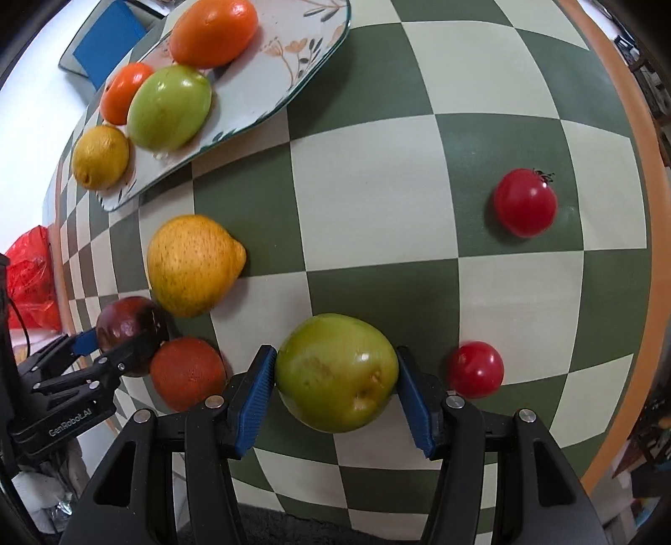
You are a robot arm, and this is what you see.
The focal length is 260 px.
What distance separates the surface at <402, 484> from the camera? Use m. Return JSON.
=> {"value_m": 0.147}
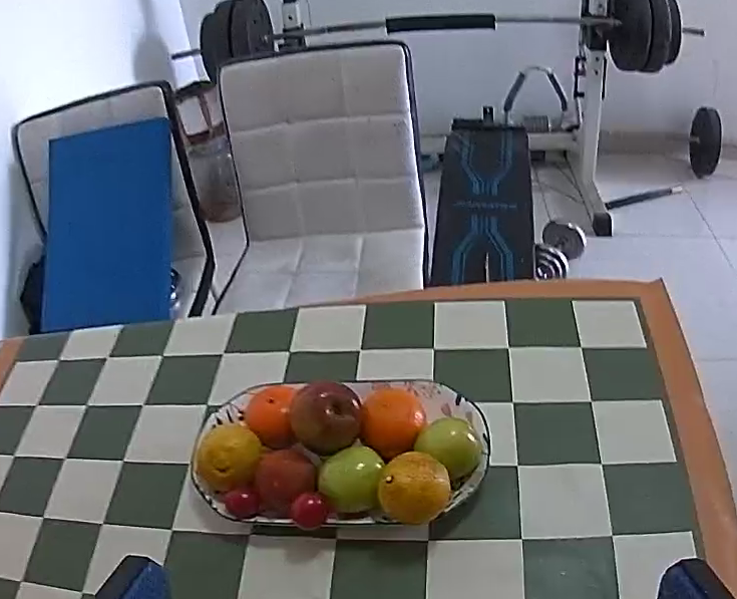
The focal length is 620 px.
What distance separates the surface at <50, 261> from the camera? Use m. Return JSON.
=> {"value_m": 1.192}
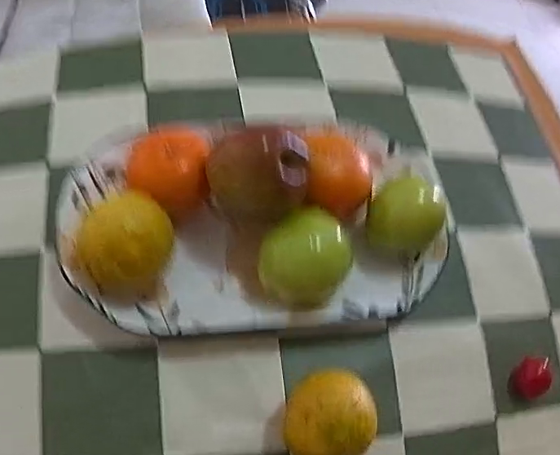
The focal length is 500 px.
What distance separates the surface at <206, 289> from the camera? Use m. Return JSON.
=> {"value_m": 0.324}
